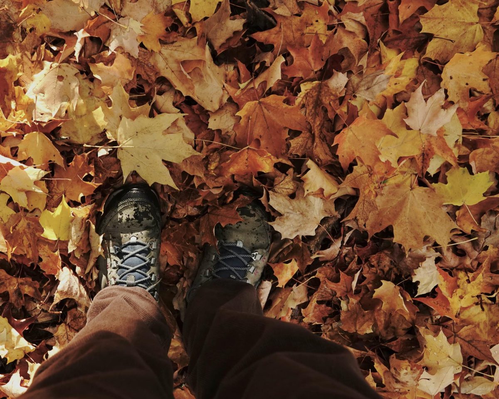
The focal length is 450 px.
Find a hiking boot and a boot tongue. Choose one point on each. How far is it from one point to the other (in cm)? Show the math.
Hiking boot: pixel (131, 239), depth ≈ 86.9 cm
Boot tongue: pixel (135, 262), depth ≈ 86.1 cm
Gap in the image plane ≈ 4.6 cm
Depth gap = 86.9 − 86.1 = 0.8 cm
Total distance = √(gap in the image plane² + depth gap²) = √(4.6² + 0.8²) = 4.7 cm
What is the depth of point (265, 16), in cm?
80.9
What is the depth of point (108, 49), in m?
0.80
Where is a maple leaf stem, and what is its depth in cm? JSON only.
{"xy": [217, 143], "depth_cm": 82.6}
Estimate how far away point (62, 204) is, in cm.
79.8
